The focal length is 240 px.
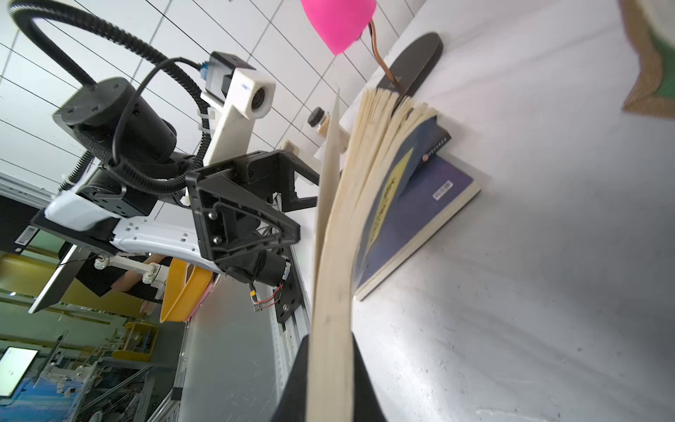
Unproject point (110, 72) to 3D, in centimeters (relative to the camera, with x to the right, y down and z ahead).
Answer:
(-46.9, -27.8, 50.8)

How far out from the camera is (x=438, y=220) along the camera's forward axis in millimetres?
287

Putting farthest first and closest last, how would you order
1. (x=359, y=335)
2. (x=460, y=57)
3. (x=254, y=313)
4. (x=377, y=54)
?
(x=254, y=313), (x=377, y=54), (x=460, y=57), (x=359, y=335)

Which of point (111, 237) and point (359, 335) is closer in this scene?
point (359, 335)

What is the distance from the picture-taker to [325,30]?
0.332 meters

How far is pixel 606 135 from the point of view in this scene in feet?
0.714

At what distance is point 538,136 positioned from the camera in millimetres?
260

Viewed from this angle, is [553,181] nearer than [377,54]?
Yes

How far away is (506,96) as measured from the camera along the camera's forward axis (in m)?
0.312

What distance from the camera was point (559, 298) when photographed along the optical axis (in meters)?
0.194

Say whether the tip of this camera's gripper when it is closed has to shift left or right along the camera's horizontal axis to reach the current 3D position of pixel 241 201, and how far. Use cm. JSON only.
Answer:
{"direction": "left", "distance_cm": 6.5}

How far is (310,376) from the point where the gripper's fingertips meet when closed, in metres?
0.037

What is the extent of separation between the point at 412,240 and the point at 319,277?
252 millimetres

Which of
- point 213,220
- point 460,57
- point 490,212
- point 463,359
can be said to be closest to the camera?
point 213,220

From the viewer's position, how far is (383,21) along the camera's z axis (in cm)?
63.9

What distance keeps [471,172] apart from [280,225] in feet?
0.838

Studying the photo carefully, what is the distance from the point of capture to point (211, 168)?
199mm

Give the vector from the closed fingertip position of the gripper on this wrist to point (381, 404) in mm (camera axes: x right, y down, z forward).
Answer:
(57, 146, 162)

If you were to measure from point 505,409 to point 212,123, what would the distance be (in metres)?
0.335

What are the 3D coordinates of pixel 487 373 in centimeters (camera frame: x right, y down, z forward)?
(13.9, 13.3, 20.6)

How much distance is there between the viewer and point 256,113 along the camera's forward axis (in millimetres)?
200

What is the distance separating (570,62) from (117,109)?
1.513ft

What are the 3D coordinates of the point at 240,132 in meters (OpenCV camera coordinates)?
(-0.080, -0.067, 0.217)

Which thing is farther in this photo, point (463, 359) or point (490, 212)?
point (490, 212)

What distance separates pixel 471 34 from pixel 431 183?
0.299 m

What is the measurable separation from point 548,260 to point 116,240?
0.608 metres

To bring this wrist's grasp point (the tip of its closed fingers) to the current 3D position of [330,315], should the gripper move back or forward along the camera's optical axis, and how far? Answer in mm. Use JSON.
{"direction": "back", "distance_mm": 28}
